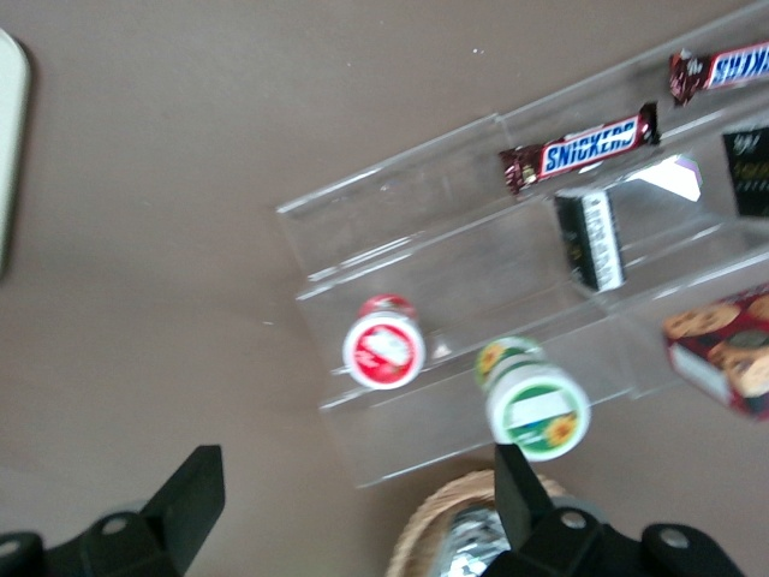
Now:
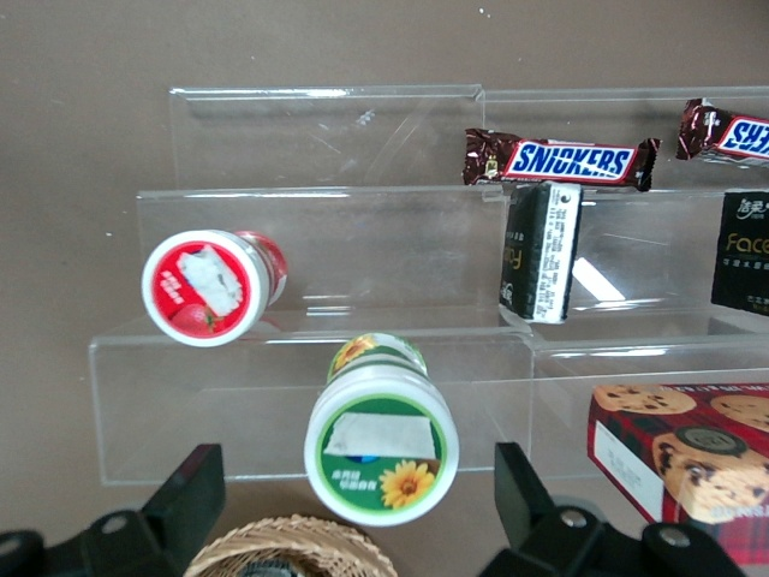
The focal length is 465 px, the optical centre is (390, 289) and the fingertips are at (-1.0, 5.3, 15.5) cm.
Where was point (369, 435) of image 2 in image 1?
[529, 411]
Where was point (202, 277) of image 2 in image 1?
[382, 346]
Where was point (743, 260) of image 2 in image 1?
[752, 180]
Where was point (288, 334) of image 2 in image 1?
[437, 358]
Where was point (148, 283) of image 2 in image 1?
[351, 360]
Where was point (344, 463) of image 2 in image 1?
[520, 430]
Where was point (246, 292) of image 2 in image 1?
[412, 346]
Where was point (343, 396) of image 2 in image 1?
[506, 397]
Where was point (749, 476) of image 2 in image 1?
out of view
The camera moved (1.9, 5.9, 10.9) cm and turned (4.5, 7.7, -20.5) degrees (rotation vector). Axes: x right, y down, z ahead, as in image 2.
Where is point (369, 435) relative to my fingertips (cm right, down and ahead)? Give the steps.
In image 1: (529, 411)
Lens distortion: small
Without the rotation = (529, 411) rotated by (-4.5, -7.7, 20.5) degrees = (410, 477)
Shift in y = 477 - 435 = 42 px
Pixels from centre = 477 - 289 = 188 px
Depth = (focal length * move down - pixels from centre * move ahead) / shift = (465 * 5.9 - 188 * 10.9) / 42 = (2743.5 - 2049.2) / 42 = 694.3 / 42 = 16.5 cm
Right of the camera = (x - centre x) * depth / focal length = (369 - 390) * 16.5 / 465 = -0.7 cm
Down from the camera = (y - centre y) * depth / focal length = (435 - 289) * 16.5 / 465 = 5.2 cm
From the fingertips = (right, down, depth) - fingertips = (-0.7, 5.2, 16.5) - (-1.0, 5.3, 15.5) = (0.3, -0.1, 1.0) cm
Between the fingers? maybe
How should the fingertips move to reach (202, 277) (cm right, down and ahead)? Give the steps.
In image 1: (382, 346)
Lens distortion: small
Without the rotation = (382, 346) rotated by (-4.5, -7.7, 20.5) degrees = (293, 366)
Shift in x = 293 - 202 = 91 px
Pixels from centre = 293 - 390 = -97 px
Depth = (focal length * move right - pixels from centre * move ahead) / shift = (465 * 1.9 - (-97) * 10.9) / 91 = (883.5 - (-1057.3)) / 91 = 1940.8 / 91 = 21.3 cm
Right of the camera = (x - centre x) * depth / focal length = (202 - 390) * 21.3 / 465 = -8.6 cm
Down from the camera = (y - centre y) * depth / focal length = (277 - 289) * 21.3 / 465 = -0.5 cm
From the fingertips = (right, down, depth) - fingertips = (-8.6, -0.5, 21.3) - (-1.0, 5.3, 15.5) = (-7.6, -5.8, 5.8) cm
Between the fingers? no
